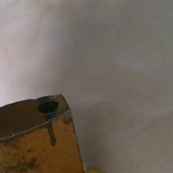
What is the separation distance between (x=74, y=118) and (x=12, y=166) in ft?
0.085

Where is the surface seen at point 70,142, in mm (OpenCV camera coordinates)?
(-4, 13, 85)

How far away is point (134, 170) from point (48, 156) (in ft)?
0.076

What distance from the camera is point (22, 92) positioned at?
0.108m

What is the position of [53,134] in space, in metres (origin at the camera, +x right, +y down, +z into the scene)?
(-0.008, 0.011, 0.081)

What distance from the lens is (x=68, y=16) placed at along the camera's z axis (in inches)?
3.72

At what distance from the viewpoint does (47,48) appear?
10.0cm

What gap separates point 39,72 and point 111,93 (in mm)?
24

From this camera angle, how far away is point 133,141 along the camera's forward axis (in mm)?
90

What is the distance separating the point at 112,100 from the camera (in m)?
0.091

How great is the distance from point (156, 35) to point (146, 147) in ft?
0.088

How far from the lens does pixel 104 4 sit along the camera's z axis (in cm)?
8.8

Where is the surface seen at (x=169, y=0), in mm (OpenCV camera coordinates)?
(18, -19, 80)

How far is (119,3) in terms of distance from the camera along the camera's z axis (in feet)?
0.282

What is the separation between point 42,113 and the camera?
8.3cm

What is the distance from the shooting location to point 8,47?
0.358ft
